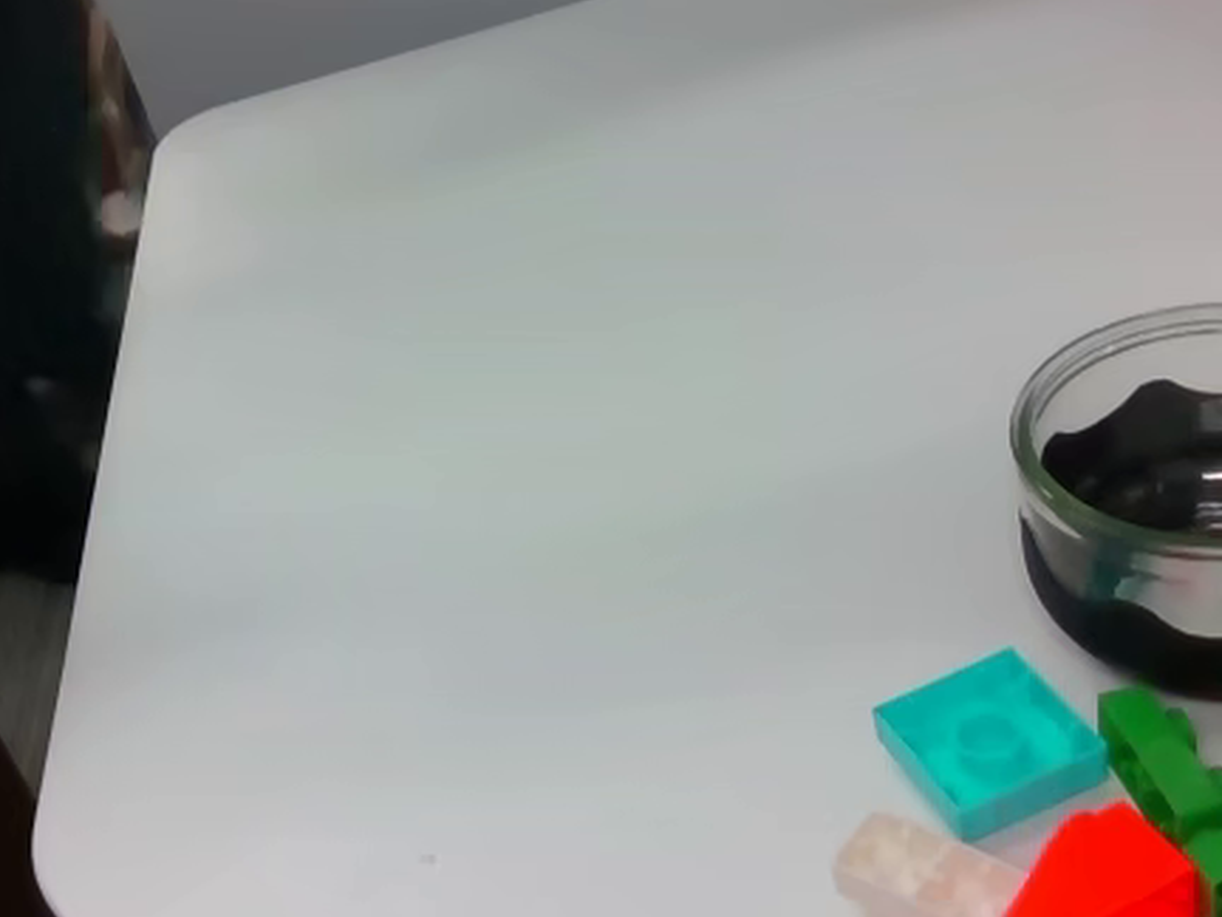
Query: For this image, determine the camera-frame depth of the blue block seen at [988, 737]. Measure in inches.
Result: It's 13.1 inches away.
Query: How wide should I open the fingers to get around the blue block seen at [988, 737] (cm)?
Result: The blue block seen at [988, 737]: about 3.3 centimetres.
